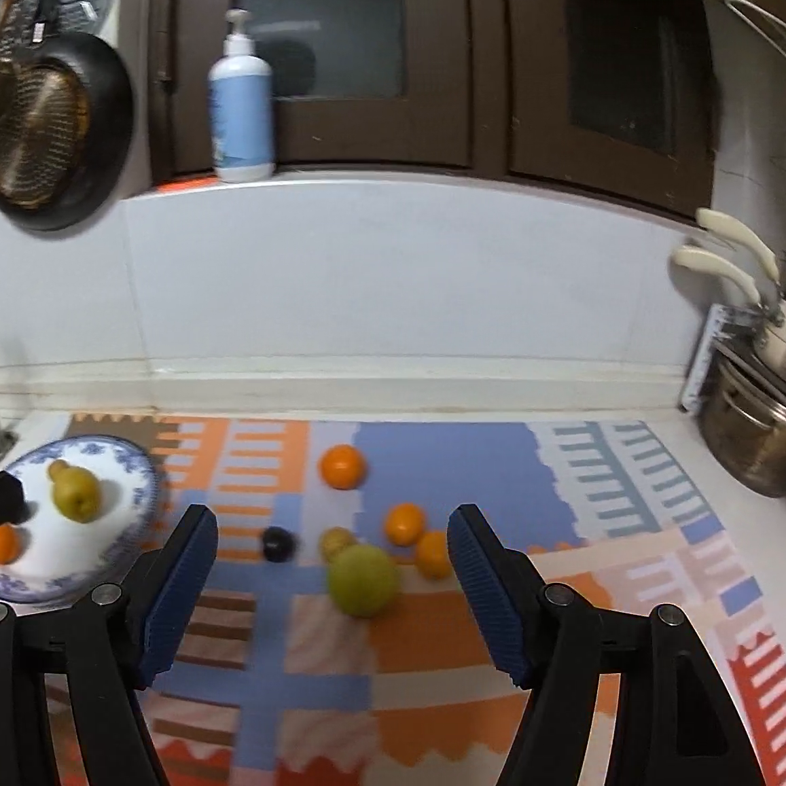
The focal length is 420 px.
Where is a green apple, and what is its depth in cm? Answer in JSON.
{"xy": [363, 579], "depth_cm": 24.1}
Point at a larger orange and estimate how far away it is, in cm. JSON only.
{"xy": [342, 467], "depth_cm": 34.9}
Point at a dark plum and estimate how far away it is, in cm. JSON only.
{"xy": [278, 543], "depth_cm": 28.8}
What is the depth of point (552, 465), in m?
0.376
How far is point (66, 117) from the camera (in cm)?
26.6
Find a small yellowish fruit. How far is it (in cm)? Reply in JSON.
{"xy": [335, 539], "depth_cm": 28.8}
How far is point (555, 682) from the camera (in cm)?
4.9
